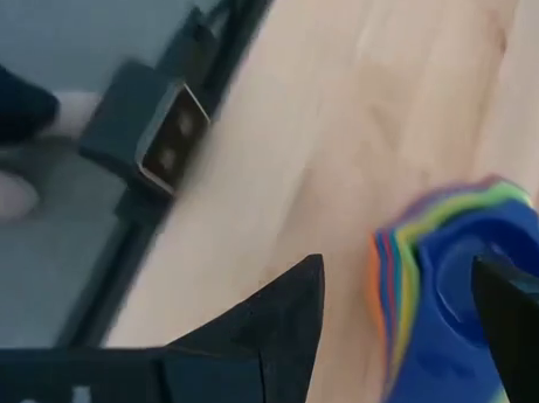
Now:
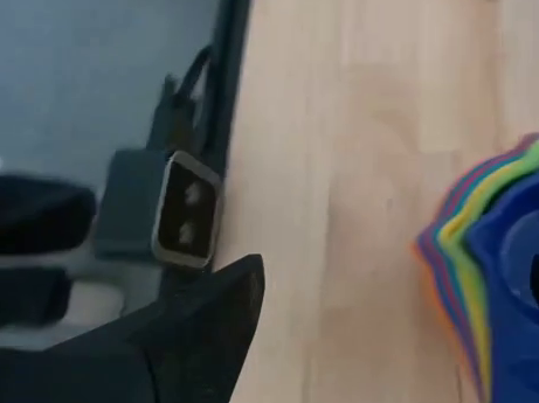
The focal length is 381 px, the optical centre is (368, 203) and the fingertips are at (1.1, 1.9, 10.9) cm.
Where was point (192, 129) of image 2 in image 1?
[201, 64]
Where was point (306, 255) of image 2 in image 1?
[268, 214]
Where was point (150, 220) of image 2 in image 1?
[136, 135]
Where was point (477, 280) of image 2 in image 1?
[415, 281]
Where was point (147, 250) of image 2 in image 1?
[130, 163]
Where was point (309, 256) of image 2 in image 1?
[269, 216]
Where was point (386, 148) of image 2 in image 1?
[368, 142]
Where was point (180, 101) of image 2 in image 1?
[200, 32]
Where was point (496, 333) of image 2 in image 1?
[416, 327]
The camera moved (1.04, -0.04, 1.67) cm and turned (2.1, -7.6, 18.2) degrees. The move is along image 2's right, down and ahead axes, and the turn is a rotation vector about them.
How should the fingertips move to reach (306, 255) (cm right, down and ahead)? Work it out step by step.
Match in image 1: (268, 214)
Lens distortion: small
Corrected for the turn = (268, 214) rotated by (-2.1, 7.6, -18.2) degrees = (330, 250)
Parallax in x = 330 − 306 = 24 px
Pixels from centre = 330 − 368 = -38 px
Depth = (focal length × move right − pixels from centre × move ahead) ÷ parallax = (381 × 1.04 − (-38) × 1.67) ÷ 24 = (396.24 − (-63.46)) ÷ 24 = 459.7 ÷ 24 = 19.2 cm
Right of the camera = (x − centre x) × depth ÷ focal length = (306 − 368) × 19.2 ÷ 381 = -3.1 cm
Down from the camera = (y − centre y) × depth ÷ focal length = (255 − 203) × 19.2 ÷ 381 = 2.6 cm
From the fingertips = (right, down, depth) − fingertips = (-3.1, 2.6, 19.2) − (1.1, 1.9, 10.9) = (-4.2, 0.7, 8.3) cm
Between the fingers? no
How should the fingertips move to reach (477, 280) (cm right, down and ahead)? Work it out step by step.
Match in image 1: (415, 281)
Lens distortion: small
Corrected for the turn = (415, 281) rotated by (-2.1, 7.6, -18.2) degrees = (493, 270)
Parallax in x = 493 − 477 = 16 px
Pixels from centre = 493 − 368 = 125 px
Depth = (focal length × move right − pixels from centre × move ahead) ÷ parallax = (381 × 1.04 − 125 × 1.67) ÷ 16 = (396.24 − 208.75) ÷ 16 = 187.49 ÷ 16 = 11.7 cm
Right of the camera = (x − centre x) × depth ÷ focal length = (477 − 368) × 11.7 ÷ 381 = 3.3 cm
Down from the camera = (y − centre y) × depth ÷ focal length = (280 − 203) × 11.7 ÷ 381 = 2.4 cm
From the fingertips = (right, down, depth) − fingertips = (3.3, 2.4, 11.7) − (1.1, 1.9, 10.9) = (2.2, 0.5, 0.8) cm
Between the fingers? maybe
